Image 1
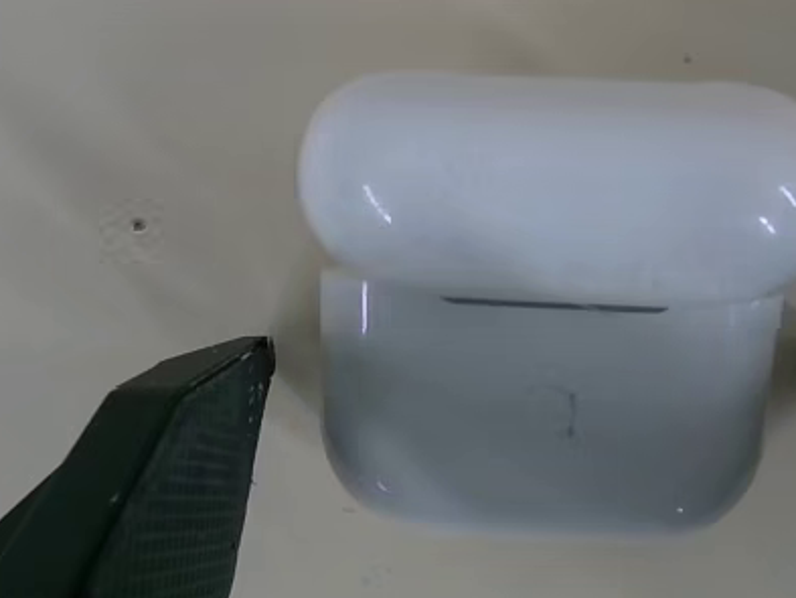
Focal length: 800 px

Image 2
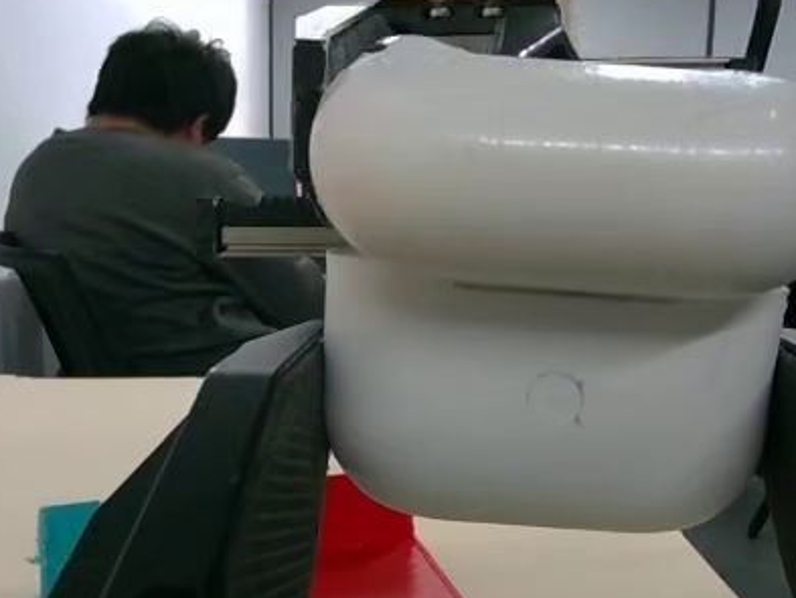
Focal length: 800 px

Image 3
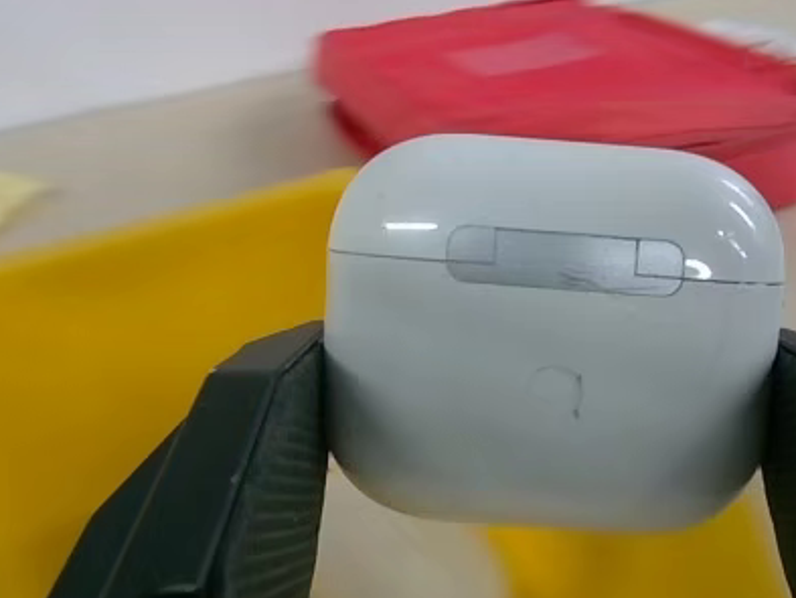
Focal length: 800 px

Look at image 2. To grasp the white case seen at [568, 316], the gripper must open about 0.050 m.
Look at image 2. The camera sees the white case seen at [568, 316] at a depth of 0.083 m.
